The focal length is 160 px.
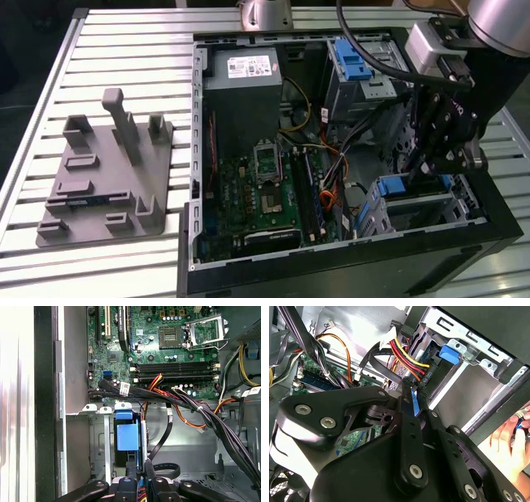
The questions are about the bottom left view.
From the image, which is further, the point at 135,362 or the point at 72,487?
the point at 135,362

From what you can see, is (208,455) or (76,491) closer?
(76,491)

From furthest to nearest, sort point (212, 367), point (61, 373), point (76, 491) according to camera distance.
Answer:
point (212, 367) > point (61, 373) > point (76, 491)

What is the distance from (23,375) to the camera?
332 mm

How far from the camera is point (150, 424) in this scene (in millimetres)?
316

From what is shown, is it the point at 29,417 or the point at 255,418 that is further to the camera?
the point at 29,417

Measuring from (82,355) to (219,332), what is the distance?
0.244m

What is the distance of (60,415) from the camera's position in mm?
155

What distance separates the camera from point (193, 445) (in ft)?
1.025

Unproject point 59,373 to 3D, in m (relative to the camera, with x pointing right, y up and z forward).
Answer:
(-0.068, 0.031, 0.156)

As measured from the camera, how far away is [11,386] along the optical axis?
0.333 m

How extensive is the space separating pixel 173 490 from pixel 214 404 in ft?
0.797

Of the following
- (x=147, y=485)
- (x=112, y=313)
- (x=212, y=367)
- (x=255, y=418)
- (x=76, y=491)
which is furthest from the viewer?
(x=112, y=313)

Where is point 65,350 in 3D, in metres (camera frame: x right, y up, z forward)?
(-0.086, 0.075, 0.217)

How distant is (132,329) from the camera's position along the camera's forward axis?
30.7 centimetres

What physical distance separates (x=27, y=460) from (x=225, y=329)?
1.471 feet

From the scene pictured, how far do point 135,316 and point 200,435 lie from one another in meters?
0.262

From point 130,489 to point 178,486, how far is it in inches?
1.37

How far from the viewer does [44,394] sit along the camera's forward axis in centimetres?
15.0

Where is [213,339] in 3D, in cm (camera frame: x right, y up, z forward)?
(15.3, 12.0, 29.3)

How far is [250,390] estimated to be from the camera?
8.75 inches

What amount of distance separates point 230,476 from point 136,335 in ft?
1.000

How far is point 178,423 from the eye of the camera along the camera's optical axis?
1.033 feet
